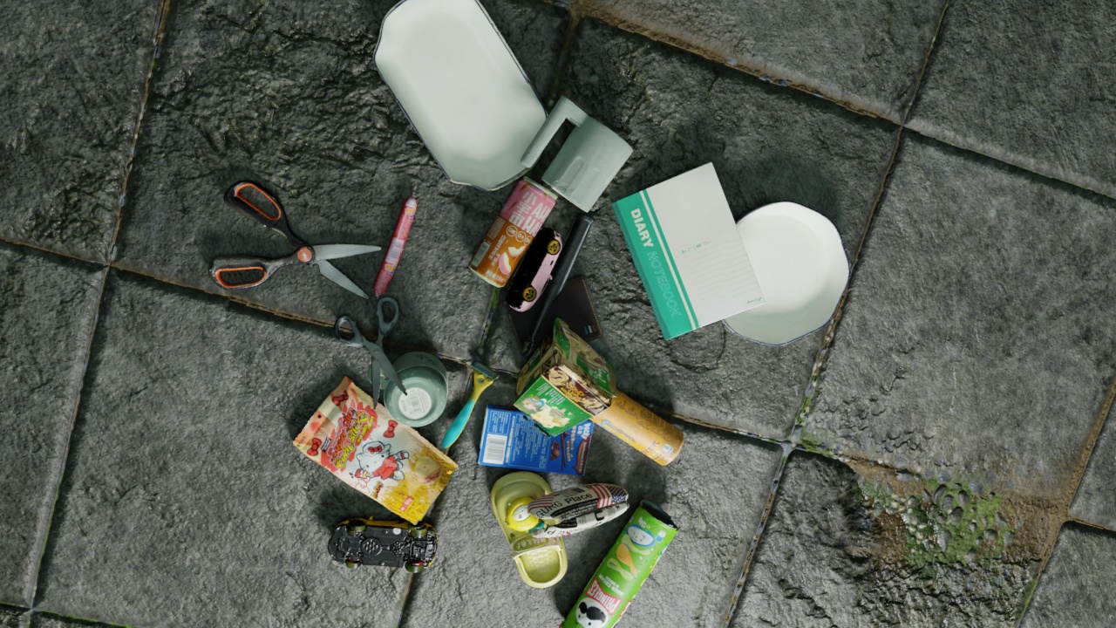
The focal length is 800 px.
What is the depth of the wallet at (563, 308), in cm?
113.4
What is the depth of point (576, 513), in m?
1.096
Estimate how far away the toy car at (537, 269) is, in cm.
109.4
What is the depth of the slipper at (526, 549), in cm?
115.6
